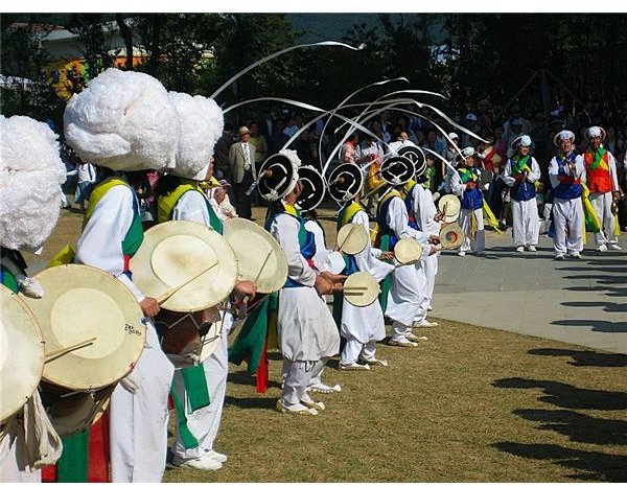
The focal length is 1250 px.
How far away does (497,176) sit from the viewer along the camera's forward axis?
2241 cm

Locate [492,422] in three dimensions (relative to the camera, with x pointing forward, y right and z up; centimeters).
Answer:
(808, 116, -116)

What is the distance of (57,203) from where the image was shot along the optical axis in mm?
4484

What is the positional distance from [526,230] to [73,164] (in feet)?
40.6

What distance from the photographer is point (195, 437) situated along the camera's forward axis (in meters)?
6.94

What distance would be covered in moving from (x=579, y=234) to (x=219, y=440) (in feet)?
36.9

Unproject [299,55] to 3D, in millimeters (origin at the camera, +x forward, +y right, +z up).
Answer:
(27766, -314, 4180)

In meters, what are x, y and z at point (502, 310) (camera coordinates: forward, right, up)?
(13.07, 1.98, -0.71)

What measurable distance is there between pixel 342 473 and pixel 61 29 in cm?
2628

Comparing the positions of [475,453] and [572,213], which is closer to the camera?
[475,453]

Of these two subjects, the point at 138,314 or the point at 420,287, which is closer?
the point at 138,314

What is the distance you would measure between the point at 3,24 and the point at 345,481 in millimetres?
22559

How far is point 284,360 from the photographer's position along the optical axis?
8375 mm

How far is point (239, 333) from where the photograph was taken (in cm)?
840

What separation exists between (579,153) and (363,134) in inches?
171

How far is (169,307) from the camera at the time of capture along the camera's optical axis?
18.0 ft

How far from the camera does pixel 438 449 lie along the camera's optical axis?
734 cm

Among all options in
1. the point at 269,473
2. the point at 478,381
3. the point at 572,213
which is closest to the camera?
the point at 269,473

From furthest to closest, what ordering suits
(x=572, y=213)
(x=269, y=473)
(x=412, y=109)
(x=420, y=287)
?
(x=412, y=109)
(x=572, y=213)
(x=420, y=287)
(x=269, y=473)

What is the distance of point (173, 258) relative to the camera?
562 centimetres

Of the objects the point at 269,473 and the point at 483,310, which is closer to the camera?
the point at 269,473

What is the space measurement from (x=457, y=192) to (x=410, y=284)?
706 centimetres

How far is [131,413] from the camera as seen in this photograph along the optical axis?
214 inches
